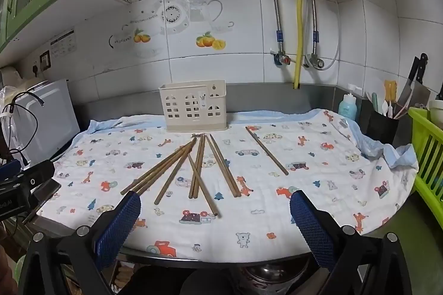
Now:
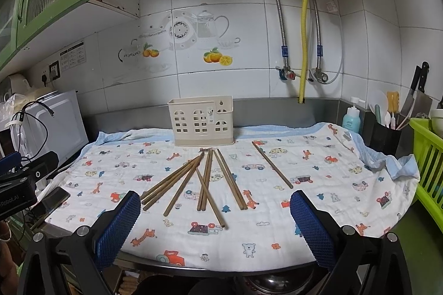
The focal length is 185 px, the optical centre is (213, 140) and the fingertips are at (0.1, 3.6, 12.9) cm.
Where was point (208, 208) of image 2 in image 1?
[201, 195]
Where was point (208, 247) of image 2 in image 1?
[200, 236]
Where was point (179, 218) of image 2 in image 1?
[170, 207]
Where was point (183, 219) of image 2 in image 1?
[174, 207]
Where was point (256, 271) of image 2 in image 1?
[251, 262]
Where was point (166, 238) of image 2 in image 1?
[156, 228]
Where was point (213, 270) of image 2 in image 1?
[206, 261]
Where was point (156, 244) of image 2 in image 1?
[146, 234]
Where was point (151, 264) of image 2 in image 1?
[142, 255]
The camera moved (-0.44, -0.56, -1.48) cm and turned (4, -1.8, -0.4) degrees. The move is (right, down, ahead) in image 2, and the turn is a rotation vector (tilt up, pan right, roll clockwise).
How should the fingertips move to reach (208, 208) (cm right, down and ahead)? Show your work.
Same point in image 1: (201, 195)
Lens distortion: small
Corrected for the turn = (201, 195) rotated by (-4, 1.8, 0.4) degrees = (206, 209)
Parallax in x = 206 - 208 = -2 px, too small to triangulate
Estimated depth ≈ 33.5 cm
Right of the camera ≈ -0.9 cm
Down from the camera ≈ 12.9 cm
From the fingertips = (right, down, depth) - fingertips = (-0.9, 12.9, 33.5) - (0.1, 3.6, 12.9) = (-1.0, 9.3, 20.6) cm
Between the fingers? no
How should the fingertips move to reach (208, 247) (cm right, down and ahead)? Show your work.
Same point in image 1: (200, 236)
Lens distortion: too large to triangulate
Estimated depth ≈ 25.3 cm
Right of the camera ≈ -0.8 cm
Down from the camera ≈ 16.6 cm
From the fingertips = (right, down, depth) - fingertips = (-0.8, 16.6, 25.3) - (0.1, 3.6, 12.9) = (-0.9, 13.0, 12.4) cm
Between the fingers? no
